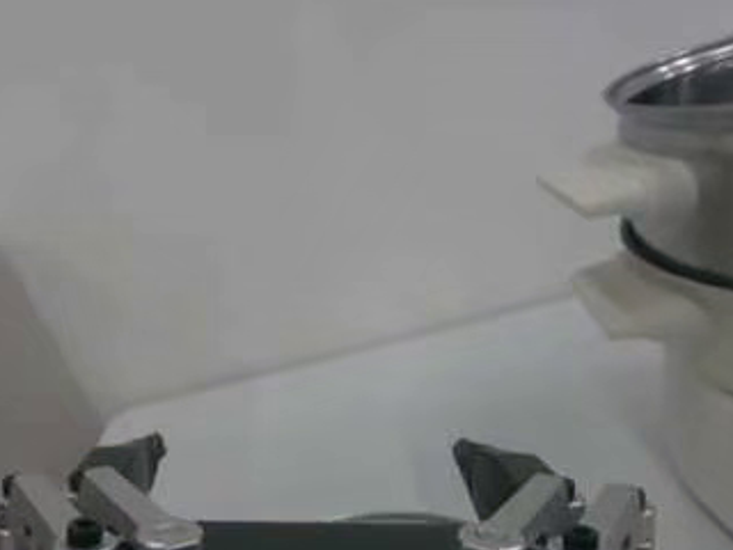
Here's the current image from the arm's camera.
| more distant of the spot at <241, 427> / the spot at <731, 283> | spot at <241, 427> |
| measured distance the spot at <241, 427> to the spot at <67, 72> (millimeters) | 334 |
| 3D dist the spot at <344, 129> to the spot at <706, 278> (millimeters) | 384 |
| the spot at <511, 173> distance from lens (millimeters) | 653 |
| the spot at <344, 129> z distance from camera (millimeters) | 638 |
